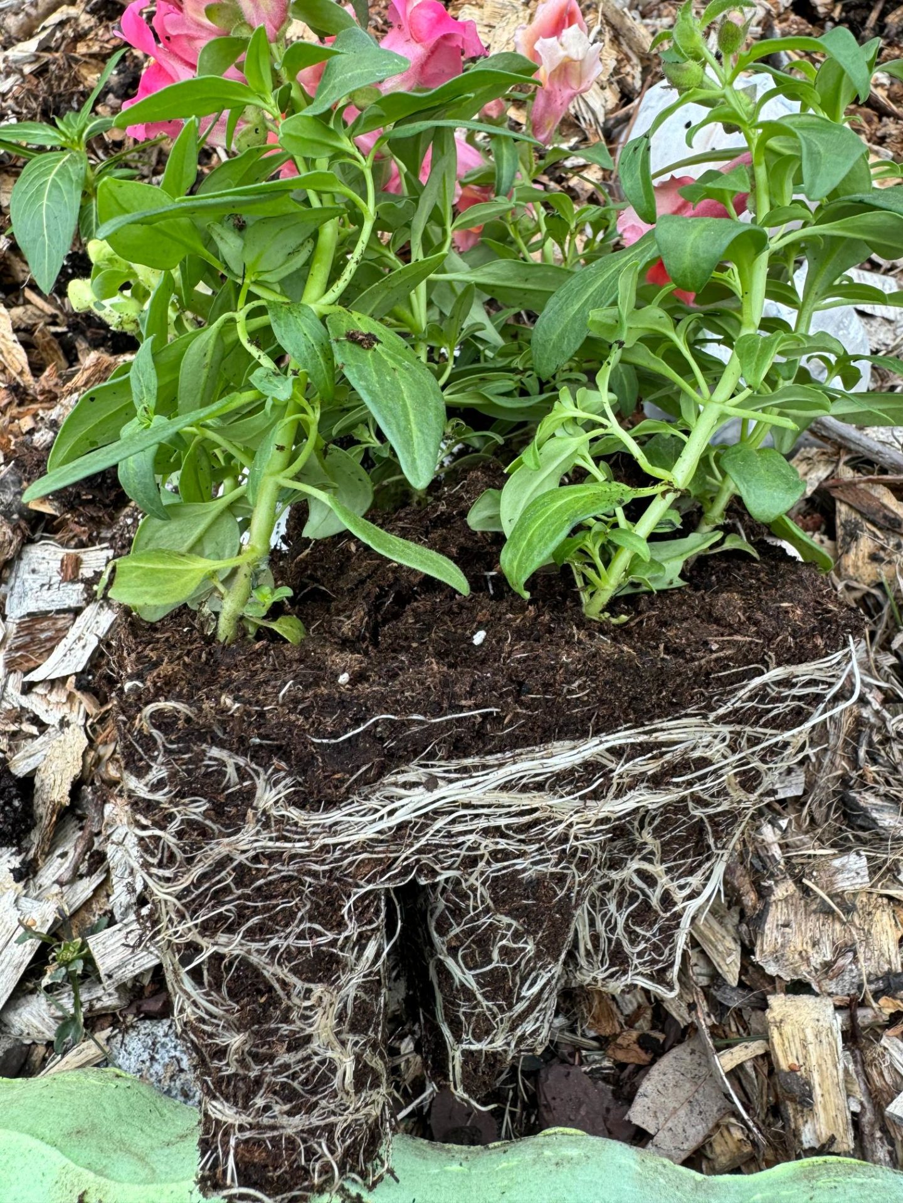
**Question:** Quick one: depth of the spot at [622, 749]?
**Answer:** 24.7 centimeters

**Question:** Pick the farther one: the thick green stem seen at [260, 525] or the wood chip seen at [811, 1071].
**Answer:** The wood chip

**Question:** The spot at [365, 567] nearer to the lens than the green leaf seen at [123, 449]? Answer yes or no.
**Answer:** No

